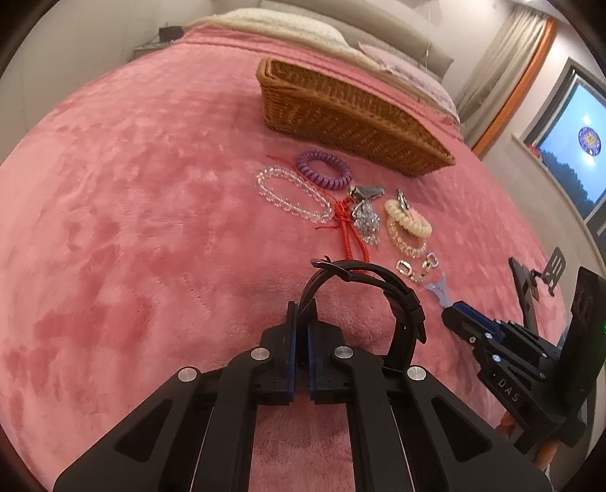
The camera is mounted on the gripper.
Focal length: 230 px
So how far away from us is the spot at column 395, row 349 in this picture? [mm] around 103 mm
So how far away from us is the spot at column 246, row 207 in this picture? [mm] around 157 mm
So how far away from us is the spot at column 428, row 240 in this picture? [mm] around 219 mm
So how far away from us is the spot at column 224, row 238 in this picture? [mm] around 137 mm
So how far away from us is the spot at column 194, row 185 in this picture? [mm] around 152 mm
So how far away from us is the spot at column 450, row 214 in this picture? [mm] around 288 mm
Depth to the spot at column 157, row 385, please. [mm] around 78 mm
